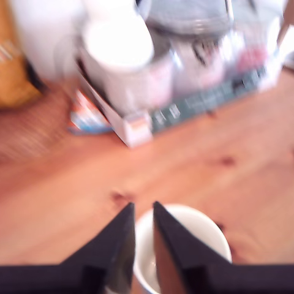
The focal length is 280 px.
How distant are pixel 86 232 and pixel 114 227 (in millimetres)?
221

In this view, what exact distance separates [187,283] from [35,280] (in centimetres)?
3.8

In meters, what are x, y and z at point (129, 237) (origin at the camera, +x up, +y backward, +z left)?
(-0.035, -0.108, 0.007)

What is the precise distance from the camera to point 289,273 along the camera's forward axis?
56 millimetres

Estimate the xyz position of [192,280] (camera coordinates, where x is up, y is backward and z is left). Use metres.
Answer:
(-0.032, -0.067, -0.011)

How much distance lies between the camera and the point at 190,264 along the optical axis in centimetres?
7.9

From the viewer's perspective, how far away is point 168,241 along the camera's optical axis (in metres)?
0.092

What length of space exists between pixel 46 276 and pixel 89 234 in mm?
265

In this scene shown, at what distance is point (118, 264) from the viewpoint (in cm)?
8.9

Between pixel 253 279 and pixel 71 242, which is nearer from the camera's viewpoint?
pixel 253 279

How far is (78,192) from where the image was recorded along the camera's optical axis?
1.125ft

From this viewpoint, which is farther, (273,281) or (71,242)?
(71,242)

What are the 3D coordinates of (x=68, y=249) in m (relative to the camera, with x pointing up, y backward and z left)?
(-0.110, -0.295, 0.085)

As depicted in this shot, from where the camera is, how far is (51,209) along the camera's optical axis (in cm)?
32.7

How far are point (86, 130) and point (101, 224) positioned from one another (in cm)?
15.2

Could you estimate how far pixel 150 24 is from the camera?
34.2 centimetres

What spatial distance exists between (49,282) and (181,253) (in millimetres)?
43

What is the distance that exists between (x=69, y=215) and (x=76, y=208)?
0.011 metres

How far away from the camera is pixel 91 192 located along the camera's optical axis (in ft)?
1.122

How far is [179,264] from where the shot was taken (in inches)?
3.14
